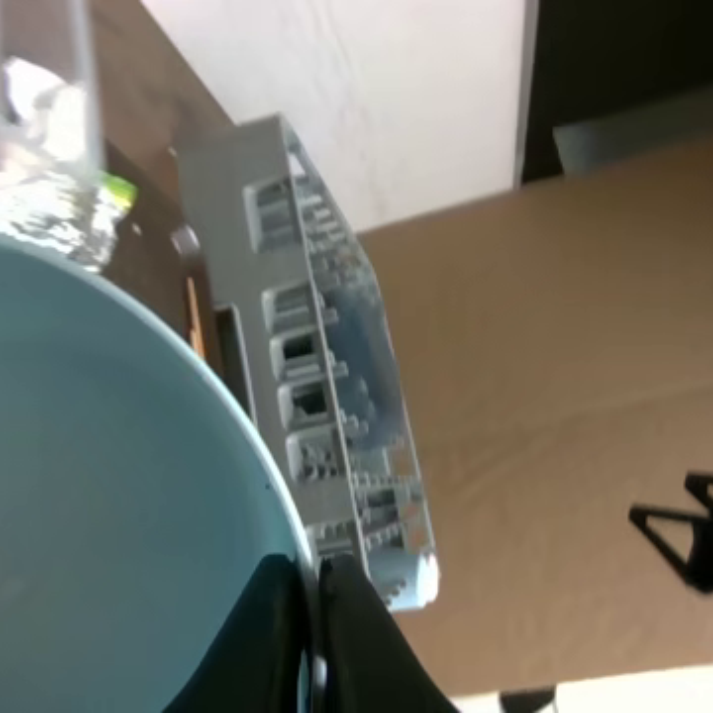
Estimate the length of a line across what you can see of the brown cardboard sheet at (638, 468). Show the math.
Physical size ≈ 80.9 cm
Edges: (603, 171), (663, 667)
Size in pixels = sqrt((663 - 603)^2 + (667 - 171)^2) = 500 px
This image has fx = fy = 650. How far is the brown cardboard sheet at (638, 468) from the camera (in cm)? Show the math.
Depth = focal length * physical size / size in pixels = 650 * 80.9 / 500 = 105.2 cm
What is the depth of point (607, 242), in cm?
109.2
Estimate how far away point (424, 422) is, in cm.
113.2
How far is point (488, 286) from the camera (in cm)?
113.9
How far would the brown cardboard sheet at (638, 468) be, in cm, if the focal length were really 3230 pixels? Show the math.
Depth = focal length * physical size / size in pixels = 3230 * 80.9 / 500 = 522.6 cm
